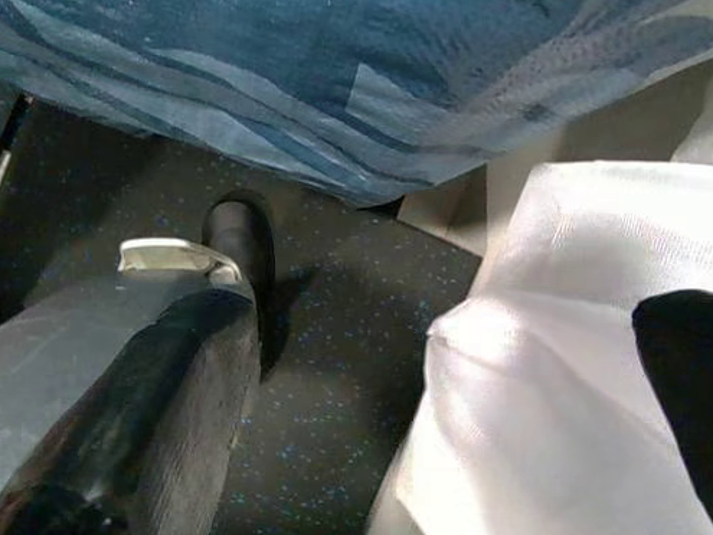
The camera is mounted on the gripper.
By how much does the camera's distance to the spot at pixel (187, 224) exceed its distance to the spot at pixel (457, 130)? Reply in plain English.
Around 37.1 cm, I think.
By how much does the camera's distance to the spot at pixel (388, 401) exceed its distance to the spot at pixel (306, 19)? Reply in plain English.
Around 48.1 cm, I think.
Along the viewing direction, how far away is the spot at pixel (200, 192)? Reply in plain English.
Depth: 58.4 cm.
camera to the spot at pixel (352, 405) distance pls
Reply in plain English.
63.7 cm or so.
